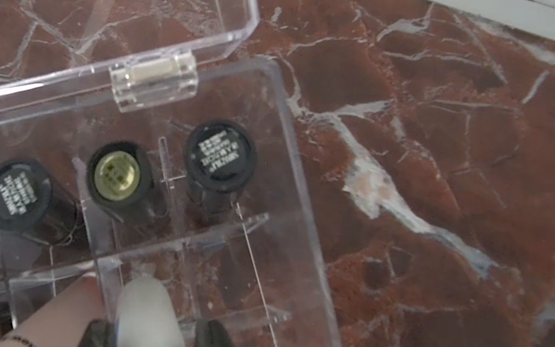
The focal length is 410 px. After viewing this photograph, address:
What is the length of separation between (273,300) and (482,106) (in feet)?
0.433

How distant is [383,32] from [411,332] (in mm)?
129

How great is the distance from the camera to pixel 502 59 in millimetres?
237

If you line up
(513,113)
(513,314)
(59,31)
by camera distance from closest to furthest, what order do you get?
(59,31) → (513,314) → (513,113)

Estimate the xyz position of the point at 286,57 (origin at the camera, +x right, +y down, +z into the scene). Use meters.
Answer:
(0.003, -0.056, 0.213)

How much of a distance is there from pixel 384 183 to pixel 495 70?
8.0cm

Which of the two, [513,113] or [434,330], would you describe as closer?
[434,330]

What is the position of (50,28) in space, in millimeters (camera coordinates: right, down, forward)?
(-120, -72, 188)

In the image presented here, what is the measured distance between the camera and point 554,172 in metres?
0.228

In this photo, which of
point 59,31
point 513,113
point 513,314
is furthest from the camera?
point 513,113

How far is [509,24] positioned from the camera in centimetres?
24.2

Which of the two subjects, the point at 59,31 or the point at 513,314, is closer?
the point at 59,31

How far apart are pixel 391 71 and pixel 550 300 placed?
10.5 centimetres

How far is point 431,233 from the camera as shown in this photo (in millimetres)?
209

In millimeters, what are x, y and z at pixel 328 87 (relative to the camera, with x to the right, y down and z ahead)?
(22, -40, 214)

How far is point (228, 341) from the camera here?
0.300ft

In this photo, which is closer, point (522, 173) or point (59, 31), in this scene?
point (59, 31)

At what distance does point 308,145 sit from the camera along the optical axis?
206 mm

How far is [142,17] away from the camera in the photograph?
0.201m

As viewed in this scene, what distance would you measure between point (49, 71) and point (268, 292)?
144 mm

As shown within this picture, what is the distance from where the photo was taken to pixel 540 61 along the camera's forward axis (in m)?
0.240

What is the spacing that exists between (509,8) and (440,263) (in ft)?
0.451

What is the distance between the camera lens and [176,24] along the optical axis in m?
0.204
